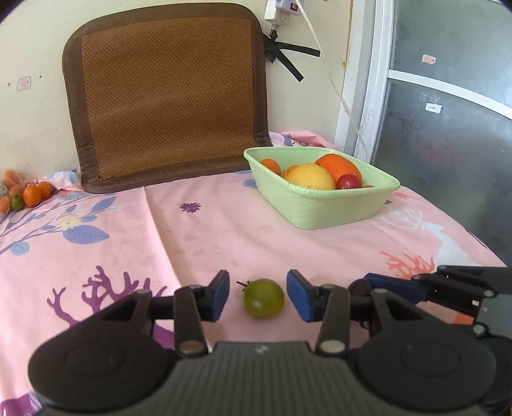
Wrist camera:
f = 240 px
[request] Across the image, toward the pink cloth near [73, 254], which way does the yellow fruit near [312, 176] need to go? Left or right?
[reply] left
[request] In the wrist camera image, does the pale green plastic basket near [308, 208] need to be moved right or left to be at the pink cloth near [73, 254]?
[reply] left
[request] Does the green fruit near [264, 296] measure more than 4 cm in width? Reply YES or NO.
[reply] NO
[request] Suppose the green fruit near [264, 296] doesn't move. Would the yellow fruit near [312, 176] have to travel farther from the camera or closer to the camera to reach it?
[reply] closer
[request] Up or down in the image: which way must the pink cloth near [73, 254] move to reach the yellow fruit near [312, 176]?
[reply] up
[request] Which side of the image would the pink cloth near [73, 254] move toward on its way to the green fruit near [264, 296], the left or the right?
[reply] right
